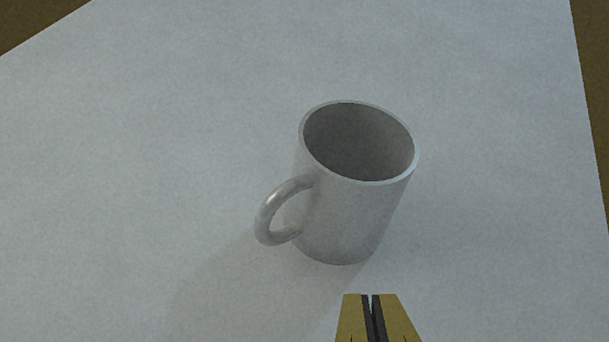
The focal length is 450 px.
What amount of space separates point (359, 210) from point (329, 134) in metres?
0.07

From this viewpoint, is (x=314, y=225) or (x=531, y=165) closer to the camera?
(x=314, y=225)

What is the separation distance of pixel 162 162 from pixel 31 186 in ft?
0.30

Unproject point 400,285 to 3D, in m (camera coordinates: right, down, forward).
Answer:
(0.066, 0.079, 0.310)

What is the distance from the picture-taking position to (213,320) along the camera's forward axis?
27.5 centimetres

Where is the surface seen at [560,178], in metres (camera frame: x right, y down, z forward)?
(0.233, 0.007, 0.409)

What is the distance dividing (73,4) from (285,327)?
75.60 inches

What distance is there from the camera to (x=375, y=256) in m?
0.32

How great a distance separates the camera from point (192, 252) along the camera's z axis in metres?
0.30

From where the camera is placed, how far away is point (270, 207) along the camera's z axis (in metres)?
0.26

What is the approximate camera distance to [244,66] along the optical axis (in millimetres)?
459

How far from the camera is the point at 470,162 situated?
407mm

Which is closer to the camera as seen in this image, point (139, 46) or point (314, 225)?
point (314, 225)

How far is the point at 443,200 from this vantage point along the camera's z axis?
0.37 meters

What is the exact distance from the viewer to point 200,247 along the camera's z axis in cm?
30.9

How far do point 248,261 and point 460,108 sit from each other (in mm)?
281

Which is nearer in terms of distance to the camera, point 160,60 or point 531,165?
point 531,165
